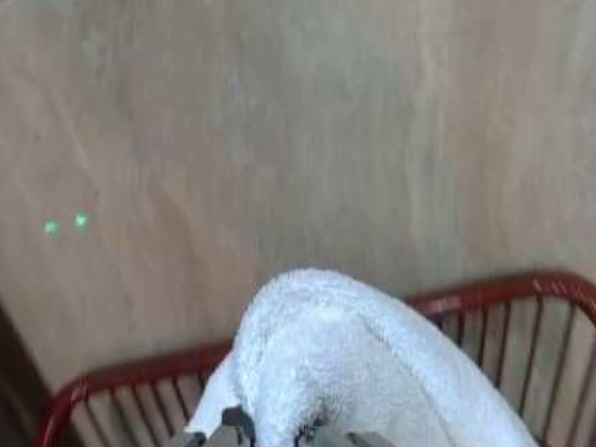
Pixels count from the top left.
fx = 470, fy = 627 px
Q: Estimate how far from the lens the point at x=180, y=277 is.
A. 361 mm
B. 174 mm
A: A.
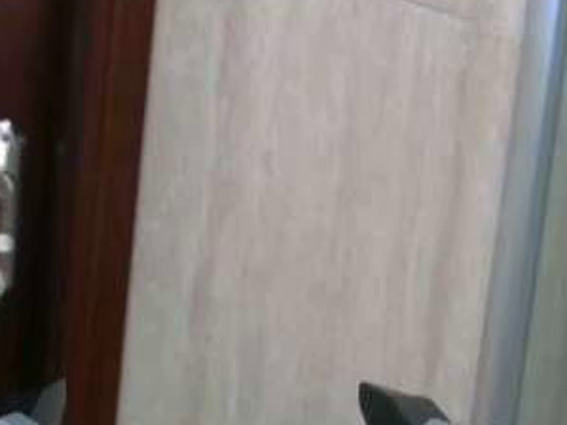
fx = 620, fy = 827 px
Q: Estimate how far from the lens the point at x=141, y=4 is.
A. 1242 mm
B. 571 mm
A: B.
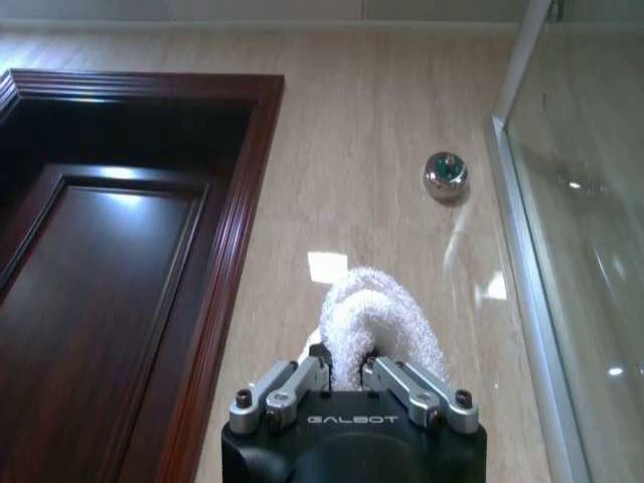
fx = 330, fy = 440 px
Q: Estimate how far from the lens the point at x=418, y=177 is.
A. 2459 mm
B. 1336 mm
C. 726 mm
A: C.
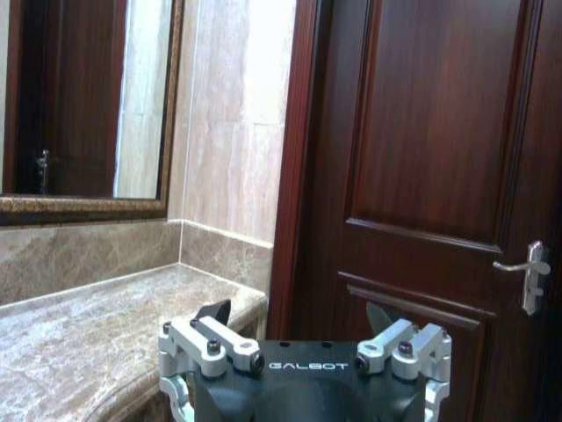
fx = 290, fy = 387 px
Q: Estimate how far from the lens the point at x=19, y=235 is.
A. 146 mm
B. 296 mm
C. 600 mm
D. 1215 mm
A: C.
